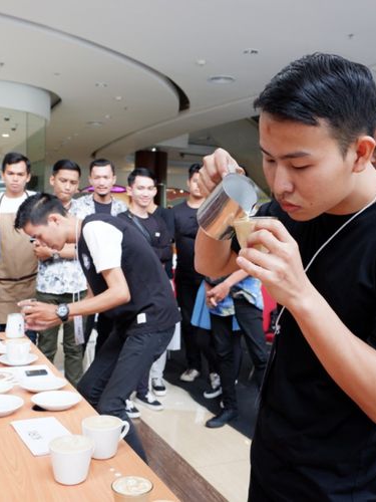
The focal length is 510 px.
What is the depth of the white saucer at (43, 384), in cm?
169.1
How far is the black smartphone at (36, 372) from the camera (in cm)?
182.4
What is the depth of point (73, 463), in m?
1.096
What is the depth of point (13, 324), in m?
2.207
